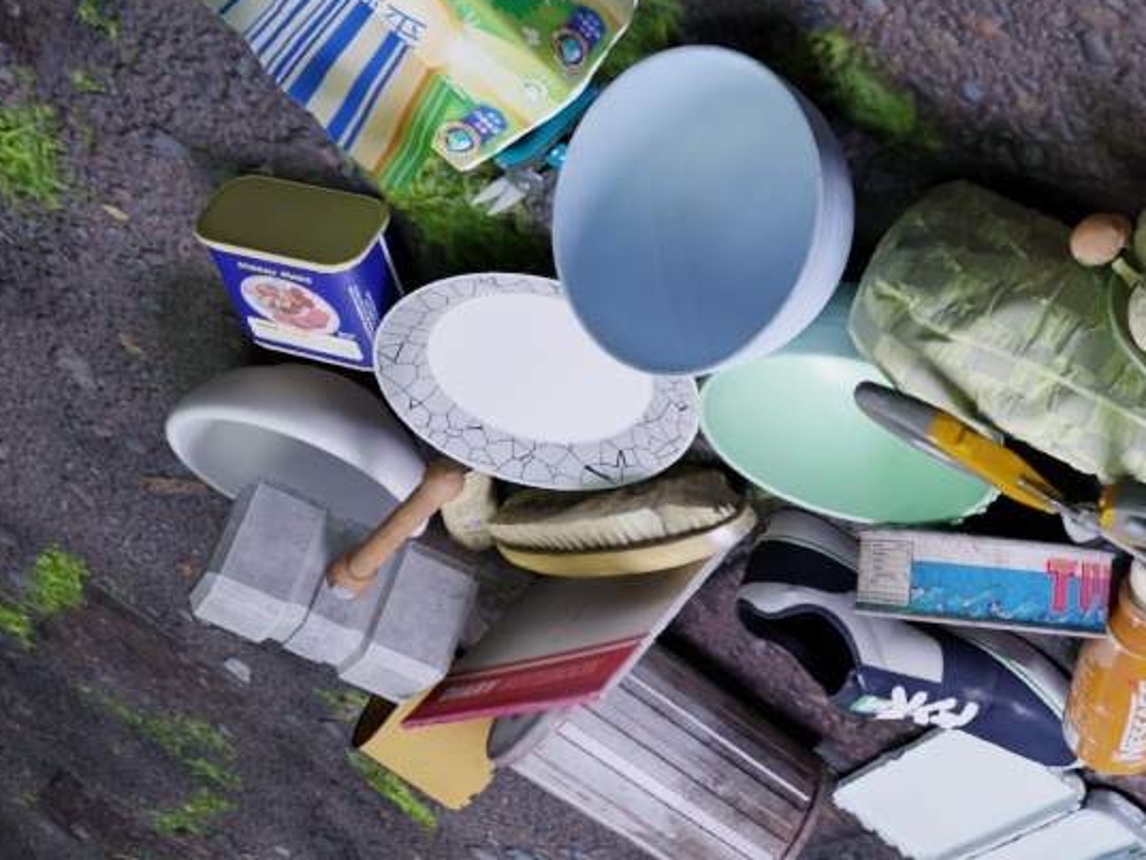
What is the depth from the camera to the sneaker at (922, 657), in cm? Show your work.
Edges: (746, 560), (1076, 762)
True span across the line of sight ~ 22.6 cm
Span in pixels = sqrt((1076 - 746)**2 + (762 - 560)**2) = 387 px
Focal length ~ 1960 px
Depth = focal length * true span / span in pixels = 1960 * 22.6 / 387 = 114.5 cm
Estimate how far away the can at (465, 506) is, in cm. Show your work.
Edges: (470, 471), (470, 550)
True span across the line of sight ~ 5.1 cm
Span in pixels = 550 - 471 = 79 px
Depth = focal length * true span / span in pixels = 1960 * 5.1 / 79 = 126.5 cm
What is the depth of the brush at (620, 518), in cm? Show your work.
Edges: (494, 547), (750, 506)
True span across the line of sight ~ 15.7 cm
Span in pixels = sqrt((750 - 494)**2 + (547 - 506)**2) = 259 px
Depth = focal length * true span / span in pixels = 1960 * 15.7 / 259 = 118.8 cm
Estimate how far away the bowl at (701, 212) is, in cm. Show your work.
Edges: (701, 46), (701, 375)
True span across the line of sight ~ 15.1 cm
Span in pixels = 375 - 46 = 329 px
Depth = focal length * true span / span in pixels = 1960 * 15.1 / 329 = 90.0 cm
